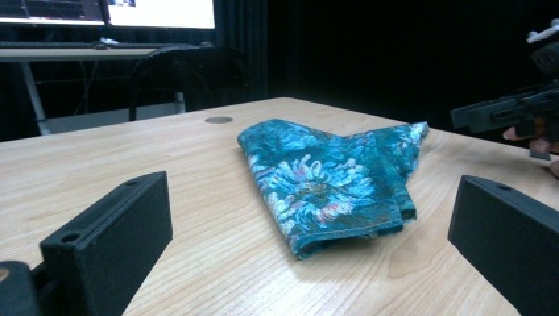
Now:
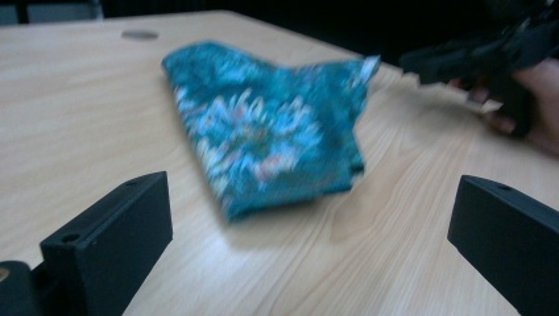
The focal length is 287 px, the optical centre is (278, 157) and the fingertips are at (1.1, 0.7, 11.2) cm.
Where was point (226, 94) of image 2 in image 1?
[290, 158]
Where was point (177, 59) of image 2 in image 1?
[249, 134]
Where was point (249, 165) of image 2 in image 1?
[312, 210]
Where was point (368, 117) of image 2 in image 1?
[421, 174]
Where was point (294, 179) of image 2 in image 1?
[351, 220]
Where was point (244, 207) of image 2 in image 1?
[309, 241]
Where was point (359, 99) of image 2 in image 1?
[411, 157]
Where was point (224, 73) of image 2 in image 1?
[288, 142]
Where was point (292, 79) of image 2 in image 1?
[346, 144]
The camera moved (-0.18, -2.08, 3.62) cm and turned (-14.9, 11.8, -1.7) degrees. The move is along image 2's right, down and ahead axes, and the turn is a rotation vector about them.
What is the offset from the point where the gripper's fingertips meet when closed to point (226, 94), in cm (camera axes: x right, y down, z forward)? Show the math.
Match in image 1: (290, 158)
Lens distortion: small
Without the rotation = (290, 158) rotated by (14.9, -11.8, 1.7) degrees = (231, 80)
Disparity in y = 80 - 94 = -14 px
Pixels from centre = 80 - 157 = -77 px
Depth = (focal length × move down - pixels from centre × move ahead) / disparity = (287 × (-2.08) - (-77) × 3.62) / (-14) = (-596.96 - (-278.74)) / (-14) = -318.22 / (-14) = 22.7 cm
Right of the camera = (x - centre x) × depth / focal length = (226 - 278) × 22.7 / 287 = -4.1 cm
Down from the camera = (y - centre y) × depth / focal length = (94 - 157) × 22.7 / 287 = -5.0 cm
From the fingertips = (right, down, depth) - fingertips = (-4.1, -5.0, 22.7) - (1.1, 0.7, 11.2) = (-5.2, -5.7, 11.5) cm
Between the fingers? no
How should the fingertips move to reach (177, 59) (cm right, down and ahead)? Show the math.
Match in image 1: (249, 134)
Lens distortion: small
Without the rotation = (249, 134) rotated by (14.9, -11.8, 1.7) degrees = (185, 50)
Disparity in y = 50 - 59 = -9 px, too small to triangulate
Estimated depth ≈ 27.4 cm
Right of the camera = (x - centre x) × depth / focal length = (177 - 278) × 27.4 / 287 = -9.6 cm
Down from the camera = (y - centre y) × depth / focal length = (59 - 157) × 27.4 / 287 = -9.4 cm
From the fingertips = (right, down, depth) - fingertips = (-9.6, -9.4, 27.4) - (1.1, 0.7, 11.2) = (-10.7, -10.1, 16.2) cm
Between the fingers? no
